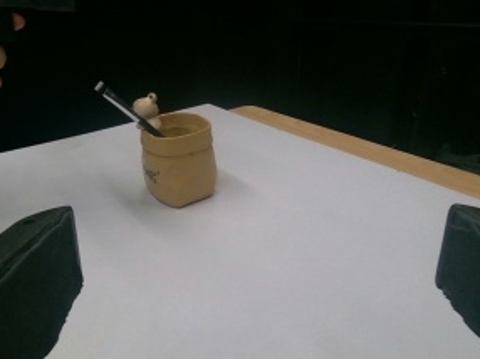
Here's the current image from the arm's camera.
**Question:** Let me know the length of the pot. In m, please.
**Answer:** ~0.104 m

**Question:** What does the pot measure across? In m, please.
**Answer:** ~0.073 m

**Question:** Work out how far the pot @ (178, 160) is from the thin dark stick @ (128, 108). In m, please.
**Answer:** ~0.068 m

**Question:** How far into the scene is the pot, counting from the camera? In m, please.
**Answer:** ~0.348 m

